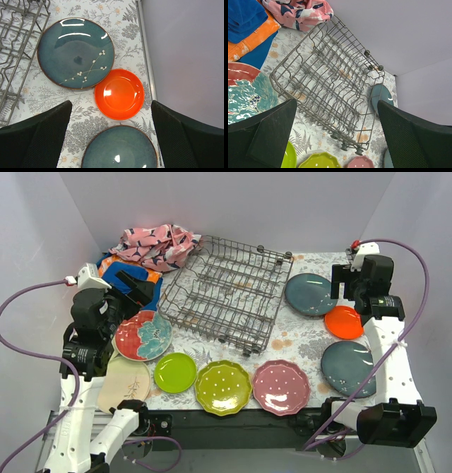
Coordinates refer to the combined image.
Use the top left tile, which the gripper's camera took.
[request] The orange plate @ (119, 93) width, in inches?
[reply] 5.9 inches.
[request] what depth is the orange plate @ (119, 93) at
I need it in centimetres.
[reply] 41.9 centimetres.
